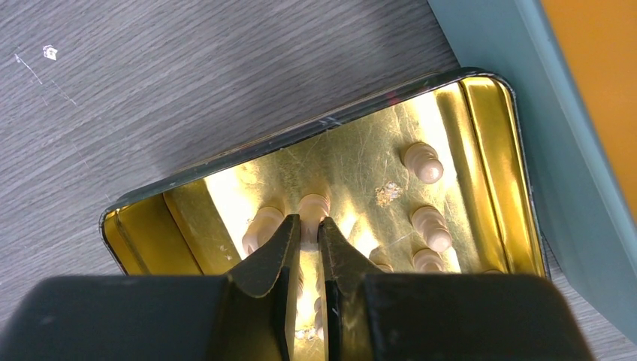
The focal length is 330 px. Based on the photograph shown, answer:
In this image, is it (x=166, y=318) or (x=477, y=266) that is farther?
(x=477, y=266)

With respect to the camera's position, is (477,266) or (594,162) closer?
(594,162)

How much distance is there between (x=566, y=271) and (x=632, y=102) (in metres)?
0.130

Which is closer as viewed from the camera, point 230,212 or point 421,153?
point 421,153

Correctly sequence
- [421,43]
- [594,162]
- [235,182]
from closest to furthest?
[594,162], [421,43], [235,182]

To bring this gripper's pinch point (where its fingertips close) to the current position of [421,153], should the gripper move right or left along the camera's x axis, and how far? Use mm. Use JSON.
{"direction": "right", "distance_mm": 53}

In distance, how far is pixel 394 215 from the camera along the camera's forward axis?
17.7 centimetres

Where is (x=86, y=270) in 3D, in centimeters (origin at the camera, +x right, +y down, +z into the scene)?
(-15.0, 5.6, 21.1)

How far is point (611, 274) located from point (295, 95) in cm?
15.1

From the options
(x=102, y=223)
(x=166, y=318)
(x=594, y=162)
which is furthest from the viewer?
(x=102, y=223)

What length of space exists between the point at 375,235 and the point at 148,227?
11.9 cm

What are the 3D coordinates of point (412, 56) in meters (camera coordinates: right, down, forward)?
(0.047, -0.062, 0.156)

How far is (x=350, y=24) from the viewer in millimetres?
155

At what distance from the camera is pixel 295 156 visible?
0.561 ft

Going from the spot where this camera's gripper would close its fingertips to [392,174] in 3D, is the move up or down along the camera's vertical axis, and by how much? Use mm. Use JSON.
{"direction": "up", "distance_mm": 23}

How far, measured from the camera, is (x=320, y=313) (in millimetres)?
198

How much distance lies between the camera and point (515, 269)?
17.7 cm

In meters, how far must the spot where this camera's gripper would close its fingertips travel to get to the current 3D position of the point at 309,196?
0.028

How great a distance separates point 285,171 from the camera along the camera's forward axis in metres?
0.174

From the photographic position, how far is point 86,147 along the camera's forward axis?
0.610 ft

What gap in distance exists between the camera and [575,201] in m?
0.115

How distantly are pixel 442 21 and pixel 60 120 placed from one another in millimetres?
208

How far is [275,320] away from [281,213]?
0.118m

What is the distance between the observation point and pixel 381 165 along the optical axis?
16.9 cm

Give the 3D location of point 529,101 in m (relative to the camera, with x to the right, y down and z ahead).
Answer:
(0.070, -0.027, 0.105)

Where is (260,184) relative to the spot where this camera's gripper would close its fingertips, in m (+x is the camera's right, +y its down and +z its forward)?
(-0.027, -0.018, 0.029)

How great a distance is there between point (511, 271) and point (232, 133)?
0.172m
